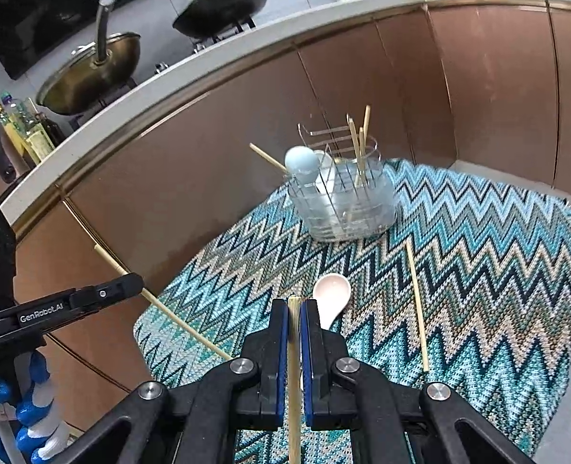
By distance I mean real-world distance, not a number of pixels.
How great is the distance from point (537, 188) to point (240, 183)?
1.042 metres

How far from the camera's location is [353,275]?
0.388 meters

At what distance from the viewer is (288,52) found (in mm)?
554

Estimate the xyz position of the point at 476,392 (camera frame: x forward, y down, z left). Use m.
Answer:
(0.202, 0.151, -0.179)

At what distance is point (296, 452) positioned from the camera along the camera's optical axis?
10.7 cm

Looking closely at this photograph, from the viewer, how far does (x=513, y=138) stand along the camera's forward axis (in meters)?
0.774

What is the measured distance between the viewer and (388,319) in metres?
0.313

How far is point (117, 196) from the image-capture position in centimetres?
47.9

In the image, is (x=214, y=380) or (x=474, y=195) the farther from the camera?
(x=474, y=195)

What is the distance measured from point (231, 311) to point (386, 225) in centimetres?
26.3

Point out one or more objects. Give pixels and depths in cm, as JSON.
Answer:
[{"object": "loose wooden chopstick", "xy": [417, 303], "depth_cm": 30.6}, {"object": "pale pink spoon", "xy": [332, 292], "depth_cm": 36.0}, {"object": "pale blue spoon", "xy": [300, 161], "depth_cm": 37.2}]

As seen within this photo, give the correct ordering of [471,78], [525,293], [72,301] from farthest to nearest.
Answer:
[471,78]
[525,293]
[72,301]

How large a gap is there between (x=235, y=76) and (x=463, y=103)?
0.856 metres

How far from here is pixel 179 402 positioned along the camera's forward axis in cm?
6.2

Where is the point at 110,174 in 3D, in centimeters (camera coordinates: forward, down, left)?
(45.9, -10.5, 31.8)

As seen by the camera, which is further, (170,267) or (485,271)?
(170,267)

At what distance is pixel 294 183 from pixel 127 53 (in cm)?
58.1

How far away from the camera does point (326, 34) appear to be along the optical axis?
0.580 meters
